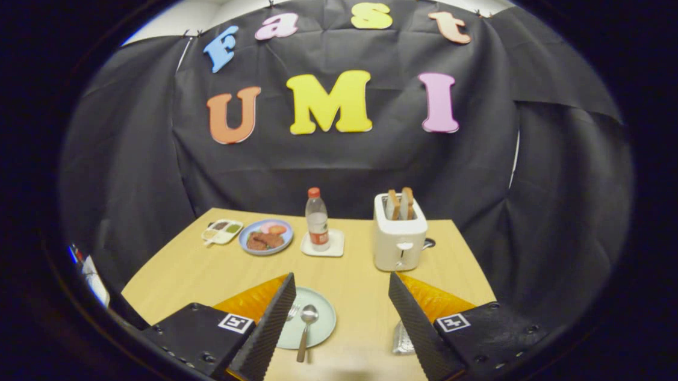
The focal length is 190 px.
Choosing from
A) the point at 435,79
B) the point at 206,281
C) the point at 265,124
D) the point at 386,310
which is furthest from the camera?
the point at 265,124

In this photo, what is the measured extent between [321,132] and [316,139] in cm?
4.1

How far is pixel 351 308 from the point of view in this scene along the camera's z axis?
36.9 centimetres

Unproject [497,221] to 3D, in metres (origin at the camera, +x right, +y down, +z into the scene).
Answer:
(0.793, 0.177, 0.716)

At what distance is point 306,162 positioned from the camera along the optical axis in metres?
0.82

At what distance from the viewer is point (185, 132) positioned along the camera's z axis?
80.8 centimetres

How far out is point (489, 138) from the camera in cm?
63.7

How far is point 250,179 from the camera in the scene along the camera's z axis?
2.873 feet

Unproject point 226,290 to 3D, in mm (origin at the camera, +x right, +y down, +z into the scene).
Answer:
(-310, 311, 392)

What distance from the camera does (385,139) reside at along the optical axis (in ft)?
2.46

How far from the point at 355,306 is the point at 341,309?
0.115 ft

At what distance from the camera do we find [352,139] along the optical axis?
2.527 ft

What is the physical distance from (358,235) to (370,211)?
21.0 cm

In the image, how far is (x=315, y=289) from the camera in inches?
17.02

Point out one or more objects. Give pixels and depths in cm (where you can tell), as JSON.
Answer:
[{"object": "fork", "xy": [292, 312]}, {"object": "little sauce tray", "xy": [222, 231], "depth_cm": 64.0}, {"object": "wire cutlery holder", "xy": [403, 339]}, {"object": "bench", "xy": [195, 271], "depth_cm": 43.3}, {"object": "pale green plate", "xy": [319, 325], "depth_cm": 31.4}, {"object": "blue food plate", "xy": [265, 236], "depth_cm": 61.7}]

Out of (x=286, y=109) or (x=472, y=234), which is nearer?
(x=286, y=109)

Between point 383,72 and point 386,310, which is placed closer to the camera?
point 386,310

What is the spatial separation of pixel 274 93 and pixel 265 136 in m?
0.23
